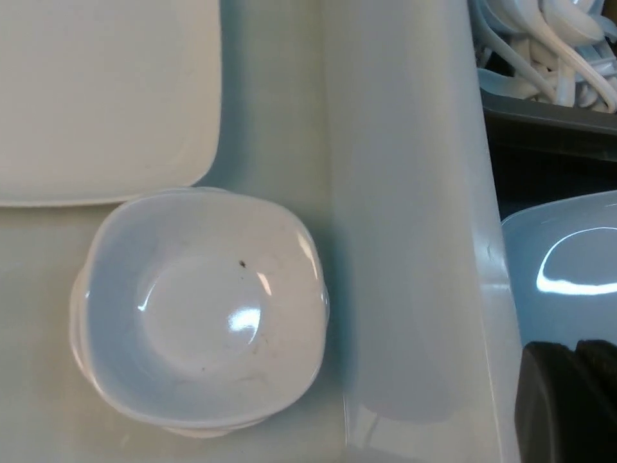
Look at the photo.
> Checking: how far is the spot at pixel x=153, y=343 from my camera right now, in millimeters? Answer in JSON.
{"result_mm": 317}
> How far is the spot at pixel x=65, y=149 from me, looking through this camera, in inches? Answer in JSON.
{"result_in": 13.5}
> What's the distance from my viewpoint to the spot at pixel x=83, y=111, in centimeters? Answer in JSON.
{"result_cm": 35.5}
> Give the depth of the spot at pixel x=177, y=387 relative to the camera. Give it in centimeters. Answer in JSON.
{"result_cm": 30.5}
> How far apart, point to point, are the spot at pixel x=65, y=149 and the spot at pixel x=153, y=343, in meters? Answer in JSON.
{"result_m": 0.124}
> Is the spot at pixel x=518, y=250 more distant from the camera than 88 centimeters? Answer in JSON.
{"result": false}
